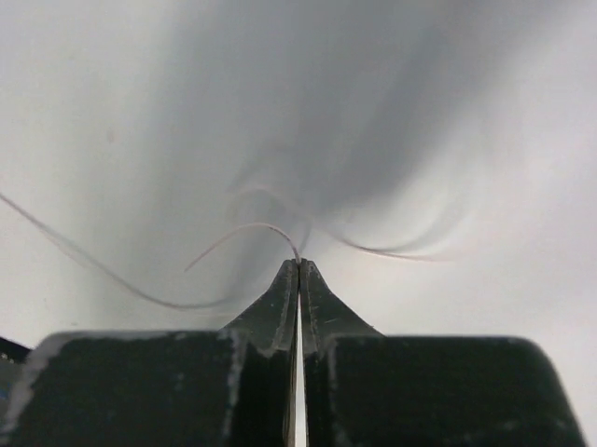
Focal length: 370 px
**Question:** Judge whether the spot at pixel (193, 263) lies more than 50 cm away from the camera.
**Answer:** No.

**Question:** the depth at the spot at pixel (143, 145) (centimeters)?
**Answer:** 17.4 cm.

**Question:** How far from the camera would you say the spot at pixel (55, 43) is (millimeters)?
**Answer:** 152 mm.

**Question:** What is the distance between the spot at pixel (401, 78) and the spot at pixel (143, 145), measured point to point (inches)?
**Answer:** 4.7 in.

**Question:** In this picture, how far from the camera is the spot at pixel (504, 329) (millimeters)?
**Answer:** 215 mm.

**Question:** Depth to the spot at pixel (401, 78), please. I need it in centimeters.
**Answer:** 14.4 cm.

